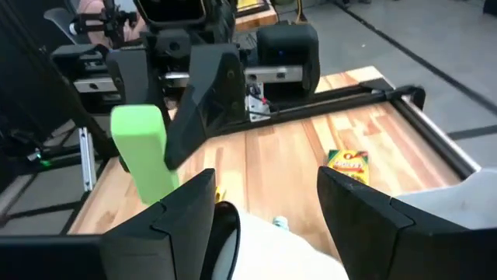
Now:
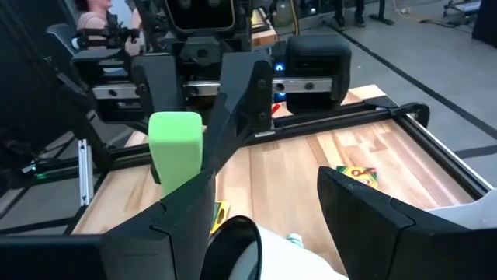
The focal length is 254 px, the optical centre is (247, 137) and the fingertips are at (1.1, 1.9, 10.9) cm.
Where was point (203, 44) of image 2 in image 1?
[174, 38]
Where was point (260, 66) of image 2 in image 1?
[227, 58]
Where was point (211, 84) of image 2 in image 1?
[184, 76]
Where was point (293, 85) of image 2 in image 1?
[266, 75]
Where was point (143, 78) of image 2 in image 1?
[117, 72]
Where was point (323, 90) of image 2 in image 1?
[294, 80]
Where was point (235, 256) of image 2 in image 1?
[222, 241]
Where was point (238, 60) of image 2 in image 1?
[206, 53]
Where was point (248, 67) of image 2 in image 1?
[215, 59]
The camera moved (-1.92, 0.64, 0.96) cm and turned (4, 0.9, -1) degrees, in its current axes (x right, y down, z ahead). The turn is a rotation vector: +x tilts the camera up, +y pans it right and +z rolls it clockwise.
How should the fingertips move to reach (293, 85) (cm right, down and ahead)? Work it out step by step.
Same point in image 1: (266, 75)
Lens distortion: small
With the camera's turn undone = (266, 75) rotated by (-4, -0.9, 1) degrees = (263, 94)
Disparity in x = 263 − 293 = -30 px
Pixels from centre = 263 − 247 = 16 px
Depth = (focal length × move right − pixels from centre × move ahead) ÷ disparity = (254 × (-1.92) − 16 × 0.96) ÷ (-30) = (-487.68 − 15.36) ÷ (-30) = -503.04 ÷ (-30) = 16.8 cm
Right of the camera = (x − centre x) × depth ÷ focal length = (293 − 247) × 16.8 ÷ 254 = 3.0 cm
Down from the camera = (y − centre y) × depth ÷ focal length = (85 − 137) × 16.8 ÷ 254 = -3.4 cm
From the fingertips = (right, down, depth) − fingertips = (3.0, -3.4, 16.8) − (1.1, 1.9, 10.9) = (1.9, -5.3, 5.9) cm
Would the fingertips close on that exact spot? no
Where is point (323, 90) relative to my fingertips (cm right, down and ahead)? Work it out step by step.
Same point in image 1: (294, 80)
Lens distortion: small
With the camera's turn undone = (294, 80) rotated by (-4, -0.9, 1) degrees = (290, 99)
Disparity in x = 290 − 323 = -33 px
Pixels from centre = 290 − 247 = 43 px
Depth = (focal length × move right − pixels from centre × move ahead) ÷ disparity = (254 × (-1.92) − 43 × 0.96) ÷ (-33) = (-487.68 − 41.28) ÷ (-33) = -528.96 ÷ (-33) = 16.0 cm
Right of the camera = (x − centre x) × depth ÷ focal length = (323 − 247) × 16.0 ÷ 254 = 4.8 cm
Down from the camera = (y − centre y) × depth ÷ focal length = (90 − 137) × 16.0 ÷ 254 = -3.0 cm
From the fingertips = (right, down, depth) − fingertips = (4.8, -3.0, 16.0) − (1.1, 1.9, 10.9) = (3.7, -4.9, 5.1) cm
Would the fingertips close on that exact spot? no
